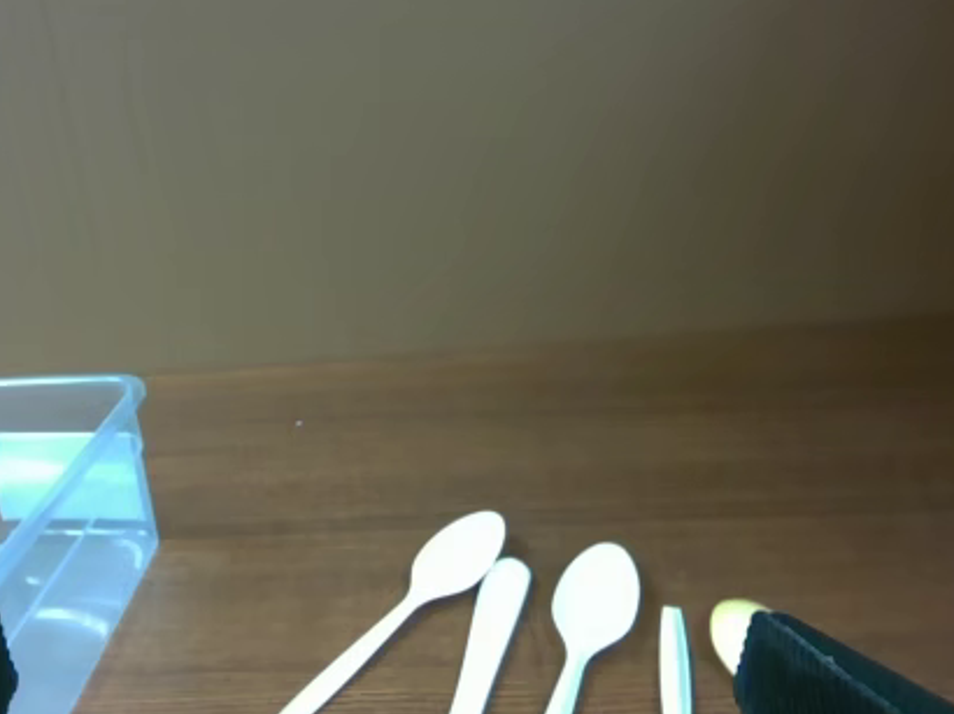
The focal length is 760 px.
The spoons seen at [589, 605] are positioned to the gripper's right.
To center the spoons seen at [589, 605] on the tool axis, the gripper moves 9.7 cm right and 16.8 cm down.
